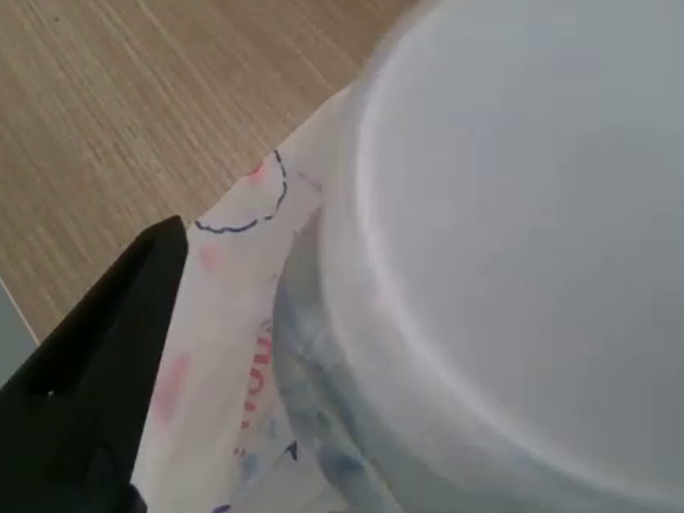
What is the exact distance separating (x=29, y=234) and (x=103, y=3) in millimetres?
118

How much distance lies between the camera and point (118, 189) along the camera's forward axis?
0.705ft

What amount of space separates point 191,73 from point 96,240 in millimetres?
86

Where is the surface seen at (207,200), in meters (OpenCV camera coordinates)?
(-0.055, -0.023, 0.211)

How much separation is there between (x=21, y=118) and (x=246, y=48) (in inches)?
4.06

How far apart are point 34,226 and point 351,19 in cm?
16.6

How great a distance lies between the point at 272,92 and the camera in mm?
230

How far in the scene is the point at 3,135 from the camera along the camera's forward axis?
0.223m

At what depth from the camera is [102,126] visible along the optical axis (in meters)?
0.225

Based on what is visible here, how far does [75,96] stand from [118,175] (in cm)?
4.6

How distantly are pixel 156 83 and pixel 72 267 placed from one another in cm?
8.9

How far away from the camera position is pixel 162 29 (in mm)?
241

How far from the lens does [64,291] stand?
20.1 centimetres

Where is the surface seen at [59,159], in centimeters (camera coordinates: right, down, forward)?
(-12.0, -4.1, 21.9)

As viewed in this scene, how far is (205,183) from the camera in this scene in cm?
21.4

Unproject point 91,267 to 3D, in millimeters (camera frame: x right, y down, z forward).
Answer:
(-99, 4, 204)

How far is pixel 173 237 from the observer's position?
0.116 m

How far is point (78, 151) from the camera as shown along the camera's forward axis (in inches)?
8.69
